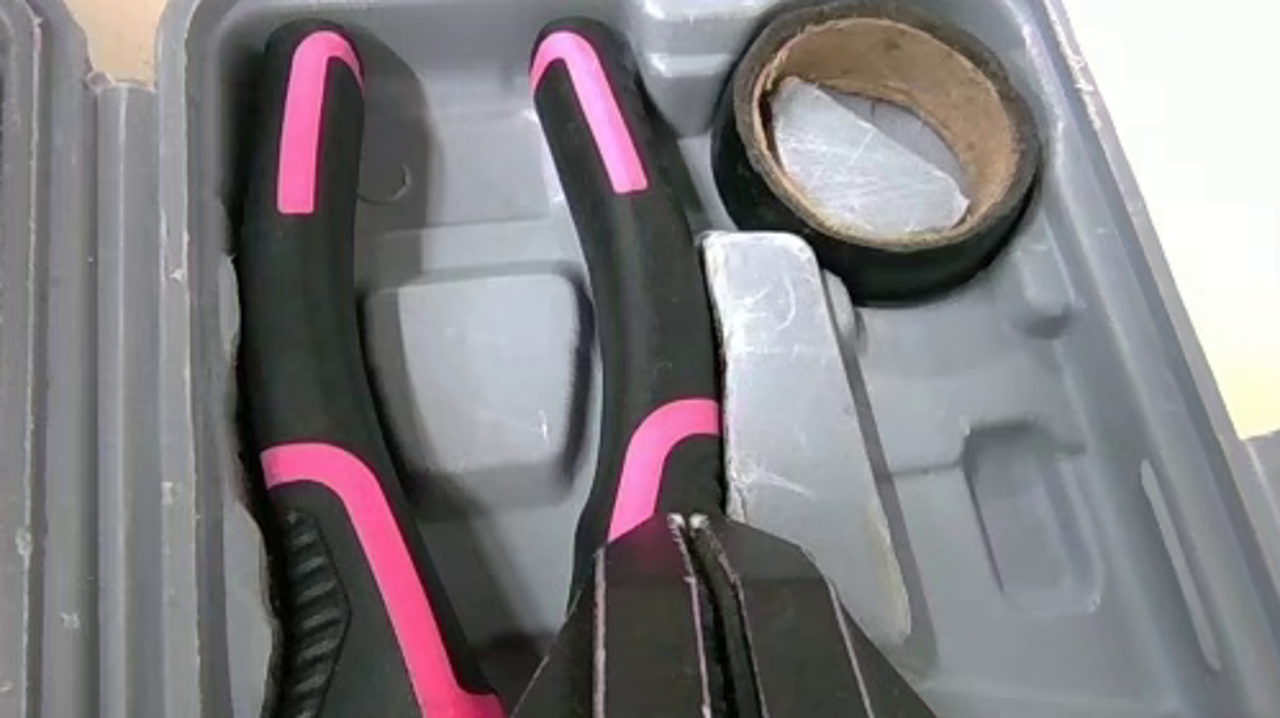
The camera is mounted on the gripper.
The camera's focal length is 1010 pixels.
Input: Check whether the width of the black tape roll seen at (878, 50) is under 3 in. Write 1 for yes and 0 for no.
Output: 1
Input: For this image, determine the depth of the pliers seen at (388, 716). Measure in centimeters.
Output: Somewhere near 8.7 cm.
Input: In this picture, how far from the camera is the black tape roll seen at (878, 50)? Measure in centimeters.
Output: Maybe 12.5 cm.
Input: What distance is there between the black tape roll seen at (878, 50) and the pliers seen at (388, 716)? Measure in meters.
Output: Best guess: 0.100 m.
